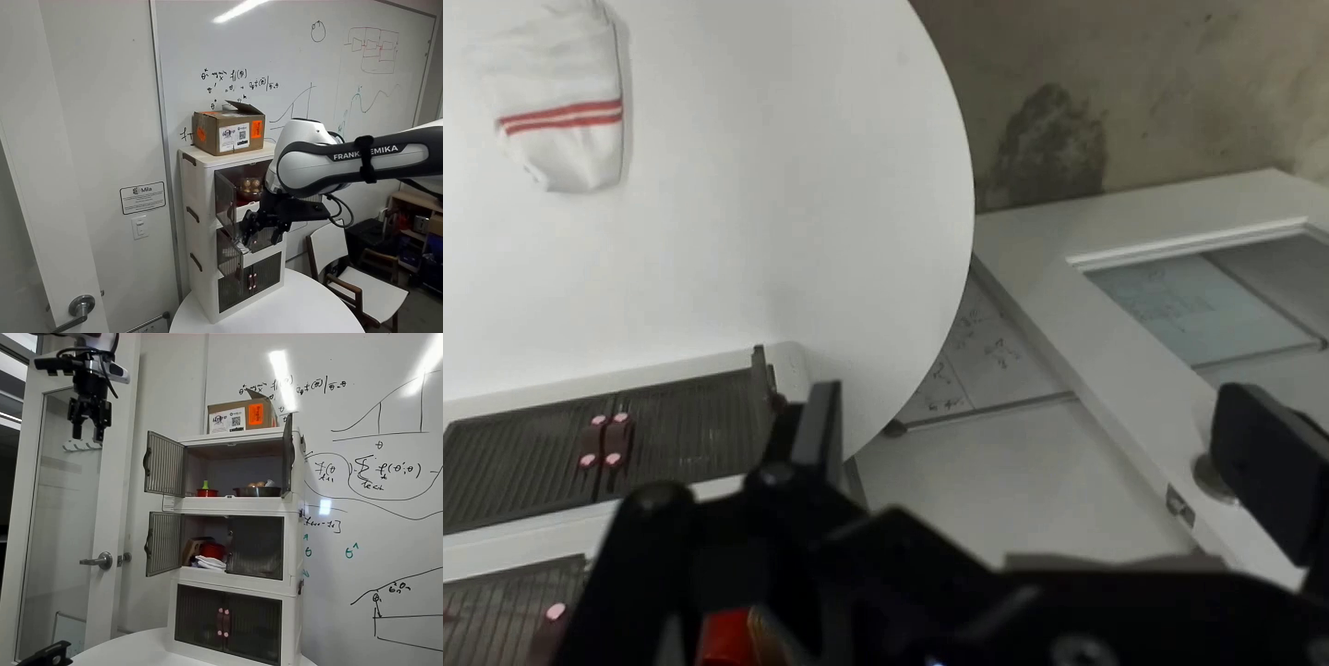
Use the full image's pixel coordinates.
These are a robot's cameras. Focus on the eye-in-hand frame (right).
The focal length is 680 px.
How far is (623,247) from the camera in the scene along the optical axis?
786 millimetres

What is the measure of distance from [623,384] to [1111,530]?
2.155 ft

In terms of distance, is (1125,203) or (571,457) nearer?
(571,457)

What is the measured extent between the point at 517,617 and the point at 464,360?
363mm

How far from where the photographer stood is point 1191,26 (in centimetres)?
144.6

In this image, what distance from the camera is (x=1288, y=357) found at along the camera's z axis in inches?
43.65

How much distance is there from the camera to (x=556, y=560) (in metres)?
0.64

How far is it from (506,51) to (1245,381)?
108.2 cm

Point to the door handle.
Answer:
[555, 611]

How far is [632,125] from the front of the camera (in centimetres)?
72.4

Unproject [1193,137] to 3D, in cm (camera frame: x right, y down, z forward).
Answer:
(72.4, -45.9, 158.4)

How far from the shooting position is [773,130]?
2.488 feet

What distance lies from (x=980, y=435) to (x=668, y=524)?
3.234ft

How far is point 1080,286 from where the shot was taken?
1175 mm

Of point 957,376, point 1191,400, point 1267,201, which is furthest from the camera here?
point 1267,201

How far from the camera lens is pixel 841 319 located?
2.937 ft

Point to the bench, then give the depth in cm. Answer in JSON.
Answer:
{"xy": [767, 168], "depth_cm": 77.6}

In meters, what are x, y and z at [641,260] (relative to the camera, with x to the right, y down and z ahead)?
(-0.287, -0.085, 0.798)

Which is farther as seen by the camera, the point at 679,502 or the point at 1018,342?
the point at 1018,342
